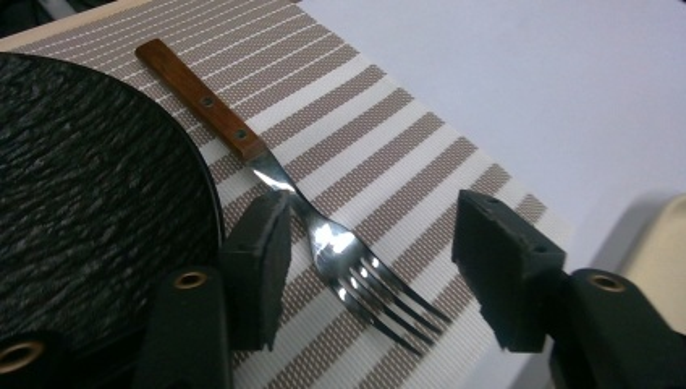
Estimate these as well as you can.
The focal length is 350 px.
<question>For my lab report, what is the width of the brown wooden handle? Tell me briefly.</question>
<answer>That'd be about 1.3 centimetres.</answer>
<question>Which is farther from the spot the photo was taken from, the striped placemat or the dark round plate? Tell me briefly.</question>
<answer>The more distant is the striped placemat.</answer>
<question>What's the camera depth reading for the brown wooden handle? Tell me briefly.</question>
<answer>I'd say 18.3 centimetres.</answer>
